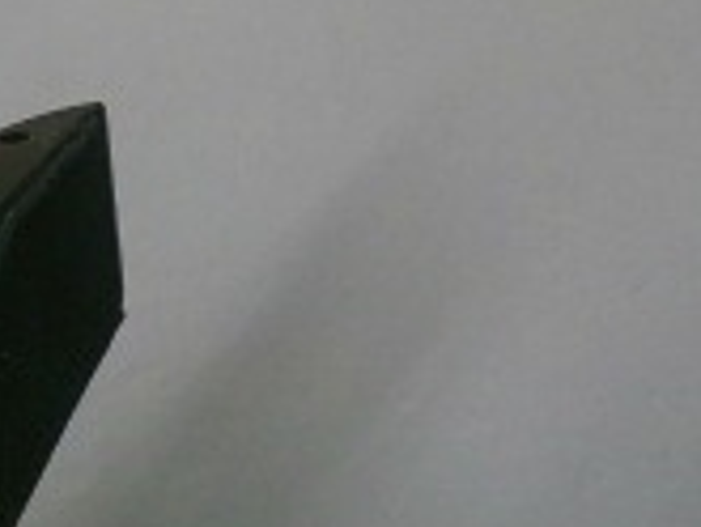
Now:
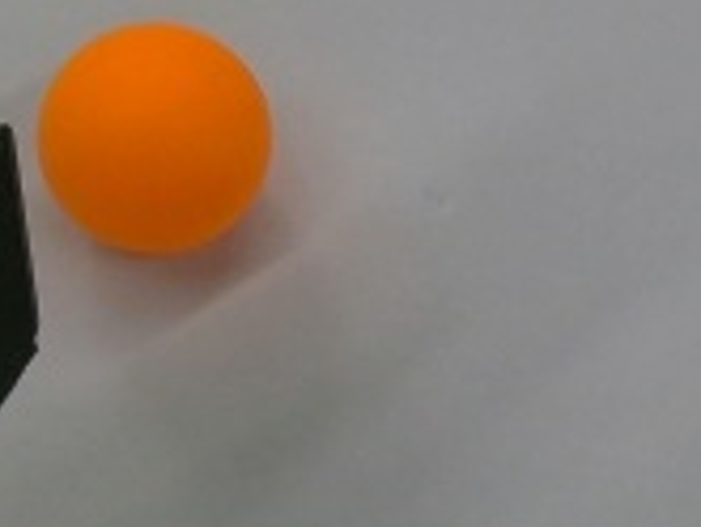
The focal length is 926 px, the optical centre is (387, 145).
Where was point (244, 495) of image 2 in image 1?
out of view
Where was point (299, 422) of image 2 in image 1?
out of view
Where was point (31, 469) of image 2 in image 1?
out of view
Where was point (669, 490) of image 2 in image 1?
out of view
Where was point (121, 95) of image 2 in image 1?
out of view
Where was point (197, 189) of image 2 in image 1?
out of view
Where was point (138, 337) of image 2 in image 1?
out of view
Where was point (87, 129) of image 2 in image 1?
out of view
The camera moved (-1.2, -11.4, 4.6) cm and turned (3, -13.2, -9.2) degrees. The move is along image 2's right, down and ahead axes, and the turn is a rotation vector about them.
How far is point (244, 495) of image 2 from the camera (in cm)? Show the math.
Same point in image 1: out of view, so can't triangulate
Estimated depth: about 15.5 cm
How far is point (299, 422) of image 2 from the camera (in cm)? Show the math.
Same point in image 1: out of view, so can't triangulate
Estimated depth: about 16.2 cm
